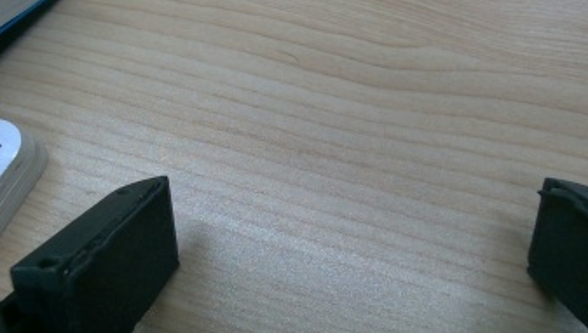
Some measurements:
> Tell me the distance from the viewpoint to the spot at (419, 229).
9.8cm.
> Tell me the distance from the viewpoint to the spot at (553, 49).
12.2cm.
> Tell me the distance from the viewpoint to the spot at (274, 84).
12.3cm.
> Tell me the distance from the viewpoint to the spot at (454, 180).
10.3cm.
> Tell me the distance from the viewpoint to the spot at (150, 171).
11.1cm.
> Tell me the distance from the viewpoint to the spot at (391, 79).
12.1cm.
